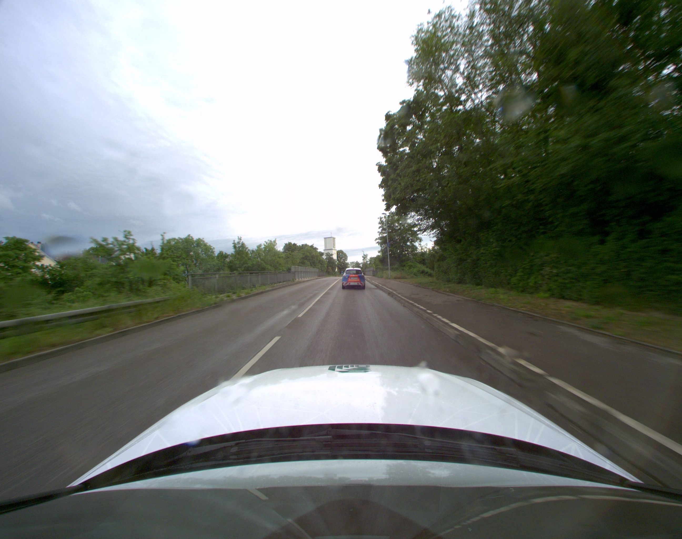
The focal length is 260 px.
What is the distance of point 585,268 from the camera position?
693 centimetres

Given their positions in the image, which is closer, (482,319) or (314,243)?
(482,319)

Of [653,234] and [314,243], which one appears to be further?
[314,243]

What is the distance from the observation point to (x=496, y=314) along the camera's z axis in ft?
22.3

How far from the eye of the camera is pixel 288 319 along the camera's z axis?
7450mm

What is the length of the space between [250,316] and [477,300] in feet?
25.9

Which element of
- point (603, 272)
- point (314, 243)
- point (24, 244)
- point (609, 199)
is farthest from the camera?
point (314, 243)

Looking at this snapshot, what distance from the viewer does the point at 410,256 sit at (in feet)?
143

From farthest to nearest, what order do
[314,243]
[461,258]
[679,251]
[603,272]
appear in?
[314,243] → [461,258] → [603,272] → [679,251]

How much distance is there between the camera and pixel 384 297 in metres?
12.8

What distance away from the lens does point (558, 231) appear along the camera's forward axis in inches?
336

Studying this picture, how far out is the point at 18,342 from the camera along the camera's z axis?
184 inches

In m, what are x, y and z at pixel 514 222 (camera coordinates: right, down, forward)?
(6.91, -1.85, 10.47)

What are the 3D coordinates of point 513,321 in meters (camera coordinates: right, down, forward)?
(3.94, 1.24, 5.97)

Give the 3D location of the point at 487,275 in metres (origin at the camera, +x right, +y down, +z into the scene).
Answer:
(6.62, 0.33, 11.91)

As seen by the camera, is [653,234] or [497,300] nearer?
[653,234]

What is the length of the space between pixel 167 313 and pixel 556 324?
1072 cm

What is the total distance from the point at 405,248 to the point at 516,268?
30.4 m

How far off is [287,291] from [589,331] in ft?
48.6

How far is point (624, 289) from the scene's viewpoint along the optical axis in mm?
6045

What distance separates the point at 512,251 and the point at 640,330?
21.2 feet

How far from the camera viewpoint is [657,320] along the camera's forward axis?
15.6 feet

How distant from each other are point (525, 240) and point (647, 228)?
430 cm
